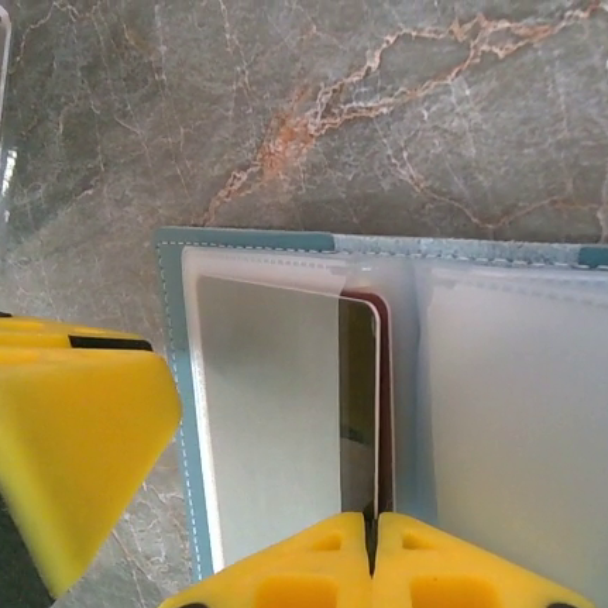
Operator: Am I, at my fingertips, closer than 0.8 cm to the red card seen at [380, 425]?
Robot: no
